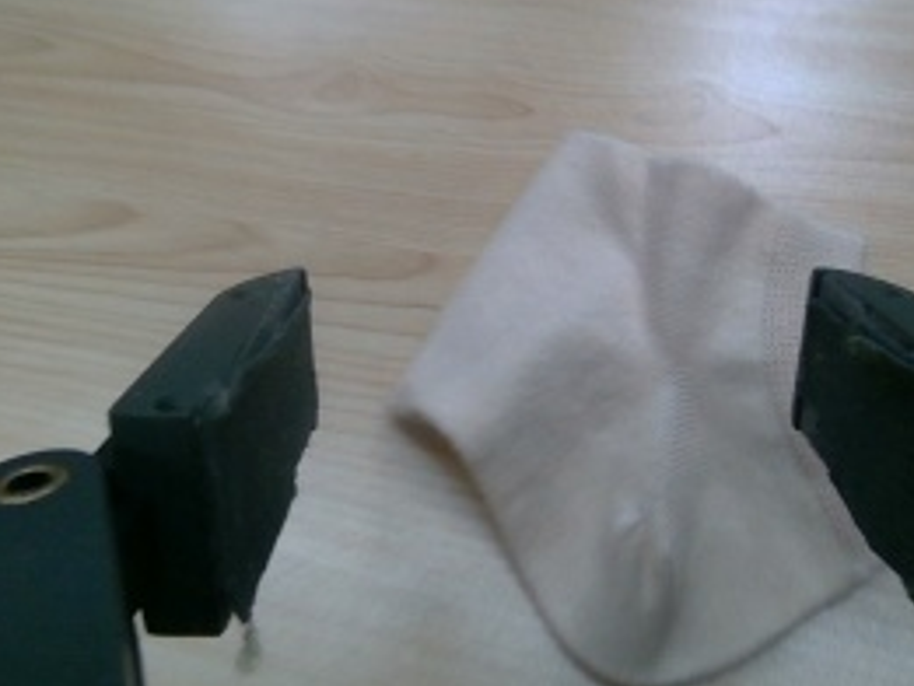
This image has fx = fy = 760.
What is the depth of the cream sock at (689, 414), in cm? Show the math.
Actual span ≈ 11.4 cm
Edge pixels: (529, 190), (824, 603)
Span in pixels = sqrt((824 - 529)^2 + (603 - 190)^2) = 508 px
Distance = focal length * actual span / span in pixels = 760 * 11.4 / 508 = 17.1 cm
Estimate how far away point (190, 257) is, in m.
0.193
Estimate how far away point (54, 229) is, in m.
0.201
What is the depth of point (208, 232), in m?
0.197
